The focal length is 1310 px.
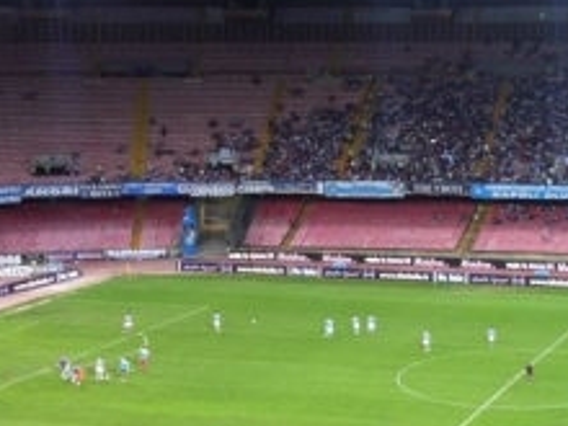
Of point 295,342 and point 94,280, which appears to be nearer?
point 295,342

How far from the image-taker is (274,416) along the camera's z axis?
1810 inches

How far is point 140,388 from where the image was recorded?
5118cm

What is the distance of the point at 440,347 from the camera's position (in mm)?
56508

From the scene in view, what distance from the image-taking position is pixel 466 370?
51875mm

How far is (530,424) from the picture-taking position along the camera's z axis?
43.5 m

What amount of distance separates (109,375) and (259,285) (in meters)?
22.8

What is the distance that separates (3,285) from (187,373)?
2306cm

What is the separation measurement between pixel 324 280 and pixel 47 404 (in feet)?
98.0

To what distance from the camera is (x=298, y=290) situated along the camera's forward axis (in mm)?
73325

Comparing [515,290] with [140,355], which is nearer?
[140,355]

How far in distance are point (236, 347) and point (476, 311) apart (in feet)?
44.6

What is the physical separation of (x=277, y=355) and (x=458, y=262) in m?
24.1

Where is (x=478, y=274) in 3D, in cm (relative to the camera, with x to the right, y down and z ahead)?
(1114, 357, 7424)

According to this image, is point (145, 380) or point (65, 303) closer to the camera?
point (145, 380)

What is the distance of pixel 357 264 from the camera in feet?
259

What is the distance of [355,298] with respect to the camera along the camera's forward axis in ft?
230

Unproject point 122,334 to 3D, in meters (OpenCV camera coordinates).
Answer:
(-7.27, 5.54, 61.36)

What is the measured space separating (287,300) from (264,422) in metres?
24.8

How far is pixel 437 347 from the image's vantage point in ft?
185

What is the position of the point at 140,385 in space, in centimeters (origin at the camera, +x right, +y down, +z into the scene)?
(-543, 665, 5160)
